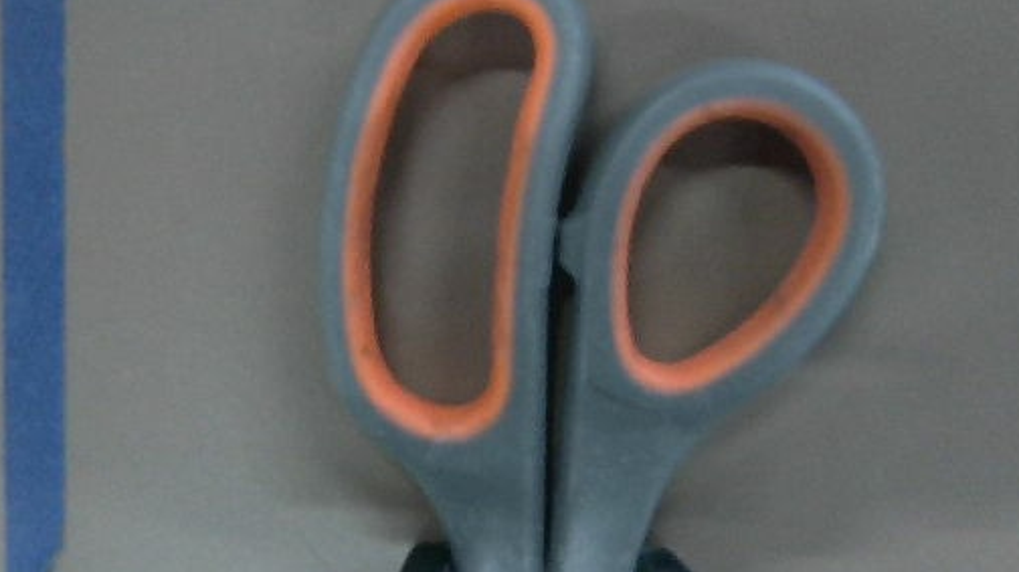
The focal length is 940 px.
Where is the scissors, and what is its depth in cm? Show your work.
Location: (544, 554)
Edges: (325, 211), (700, 435)
Span in the image = sqrt((700 - 325)^2 + (435 - 211)^2) = 437 px
Physical span: about 6.4 cm
Distance from the camera = focal length * physical span / span in the image = 940 * 6.4 / 437 = 13.8 cm
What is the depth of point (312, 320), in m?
0.145
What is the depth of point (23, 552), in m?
0.152
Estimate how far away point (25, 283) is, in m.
0.146
